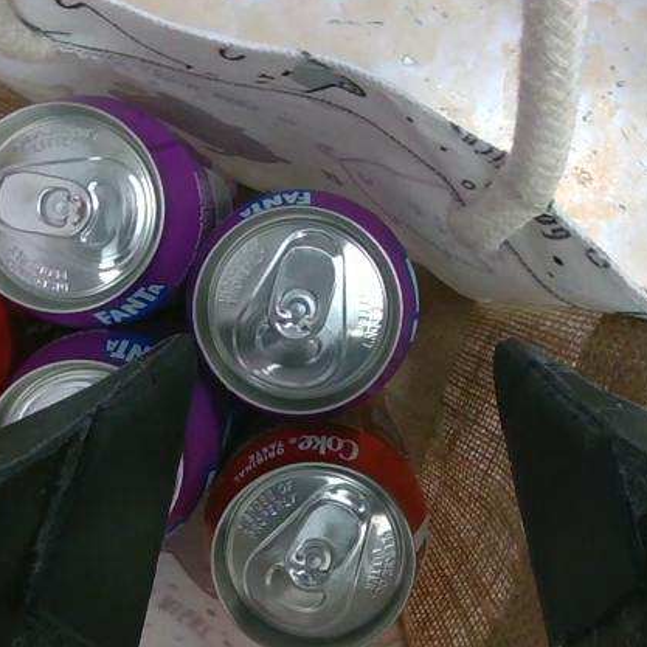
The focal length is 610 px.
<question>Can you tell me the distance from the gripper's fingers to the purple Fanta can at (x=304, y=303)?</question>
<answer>1.8 cm.</answer>
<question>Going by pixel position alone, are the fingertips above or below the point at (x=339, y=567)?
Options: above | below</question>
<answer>above</answer>
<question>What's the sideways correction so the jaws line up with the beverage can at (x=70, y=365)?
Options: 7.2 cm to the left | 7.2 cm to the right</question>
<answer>7.2 cm to the left</answer>
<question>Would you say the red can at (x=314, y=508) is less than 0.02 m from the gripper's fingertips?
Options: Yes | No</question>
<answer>No</answer>
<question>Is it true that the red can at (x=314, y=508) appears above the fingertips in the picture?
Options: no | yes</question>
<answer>no</answer>
